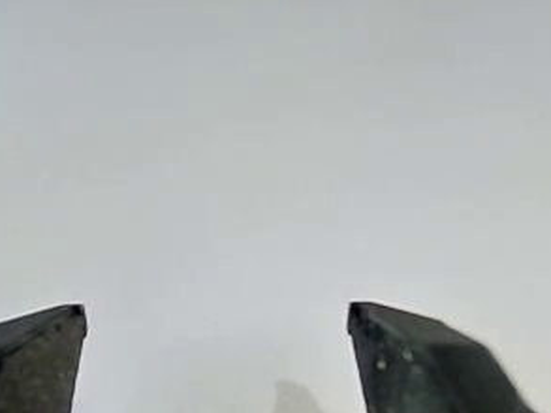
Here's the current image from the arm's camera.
> Find the distance between point (488, 372) and the camera. Give it in inches. Reply in plain English.
Along the camera's viewing axis, point (488, 372) is 2.7 inches out.
> Let me know the depth of point (27, 363). Give it in inches. Reply in plain English.
Looking through the camera, point (27, 363) is about 2.9 inches away.
> Check the photo: how much farther is point (196, 346) than point (444, 342) in inches? Reply in plain English.
The depth of point (196, 346) minus the depth of point (444, 342) comes out to 1.4 inches.
> Between point (399, 367) and point (531, 4), which is further from where the shot was taken? Reply in plain English.
Between point (531, 4) and point (399, 367), the object deeper in the scene is point (531, 4).
> Please report the distance between the lens and point (53, 350). Give it in inches. Reply in plain English.
From the viewpoint of this photo, point (53, 350) is 3.3 inches away.
> Estimate the real-world distance between point (27, 363) and point (444, 342). Give it in inches. Reply in plain English.
Taking depth into account, point (27, 363) and point (444, 342) are 2.2 inches apart.
